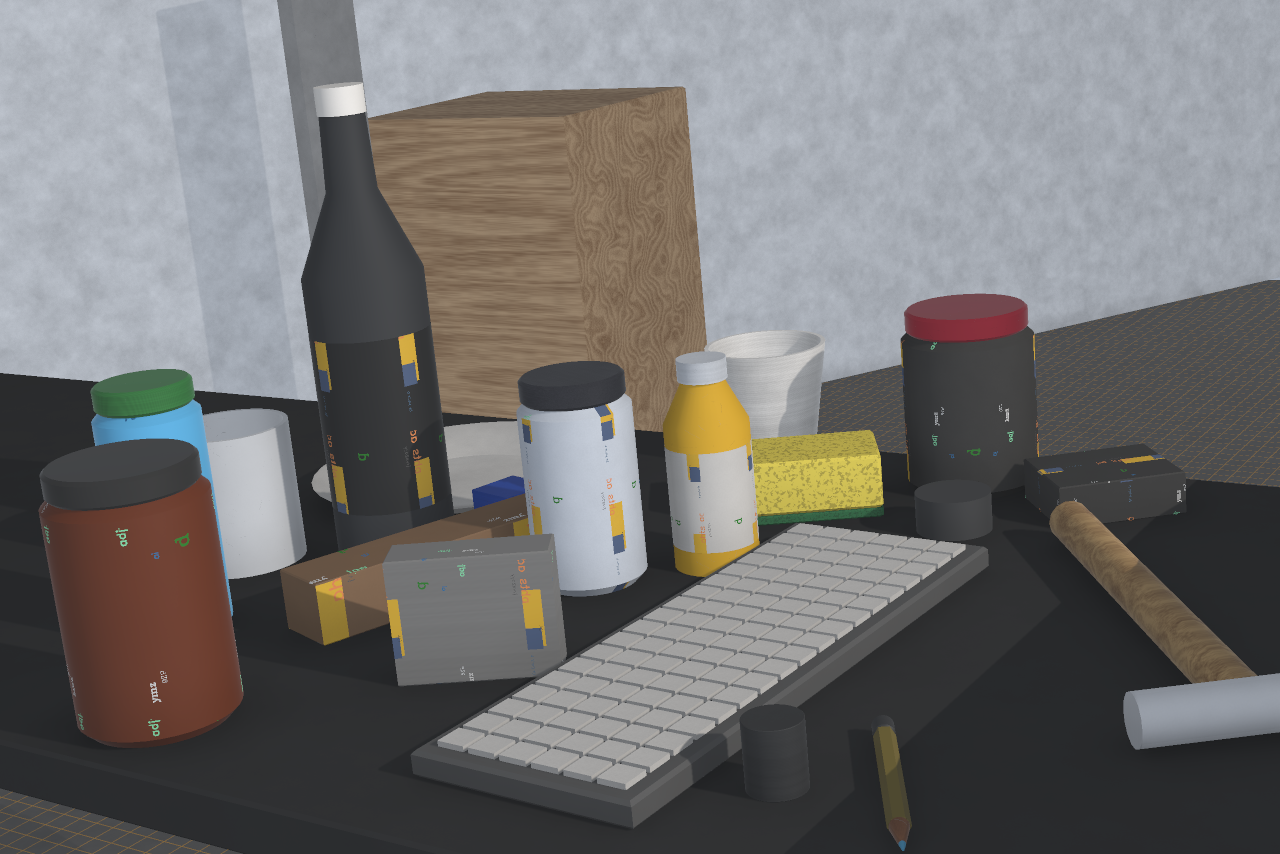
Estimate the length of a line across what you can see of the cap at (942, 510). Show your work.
Physical size ≈ 4.6 cm
Opposite edges: (915, 512), (991, 508)
Apparent size = √((991 - 915)² + (512 - 508)²) = 76 px
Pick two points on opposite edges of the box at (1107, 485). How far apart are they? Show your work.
Physical size ≈ 10.0 cm
Opposite edges: (1025, 496), (1185, 475)
Apparent size = √((1185 - 1025)² + (496 - 475)²) = 161 px
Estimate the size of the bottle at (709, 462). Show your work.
Physical size ≈ 12.9 cm
Opposite edges: (700, 352), (718, 568)
Apparent size = √((718 - 700)² + (568 - 352)²) = 217 px
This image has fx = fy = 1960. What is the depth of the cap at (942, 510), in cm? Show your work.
Distance from the camera = focal length · physical size / apparent size = 1960 · 4.6 / 76 = 118.6 cm
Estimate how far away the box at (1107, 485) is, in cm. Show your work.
Distance from the camera = focal length · physical size / apparent size = 1960 · 10.0 / 161 = 121.7 cm
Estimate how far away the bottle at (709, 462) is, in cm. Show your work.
Distance from the camera = focal length · physical size / apparent size = 1960 · 12.9 / 217 = 116.5 cm
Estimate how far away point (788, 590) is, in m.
1.087
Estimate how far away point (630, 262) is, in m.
3.699
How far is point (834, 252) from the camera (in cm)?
474.8
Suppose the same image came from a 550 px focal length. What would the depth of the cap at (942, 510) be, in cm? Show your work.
Distance from the camera = focal length · physical size / apparent size = 550 · 4.6 / 76 = 33.3 cm
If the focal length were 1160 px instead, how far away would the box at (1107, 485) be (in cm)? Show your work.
Distance from the camera = focal length · physical size / apparent size = 1160 · 10.0 / 161 = 72.0 cm
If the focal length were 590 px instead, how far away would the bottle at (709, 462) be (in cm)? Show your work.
Distance from the camera = focal length · physical size / apparent size = 590 · 12.9 / 217 = 35.1 cm
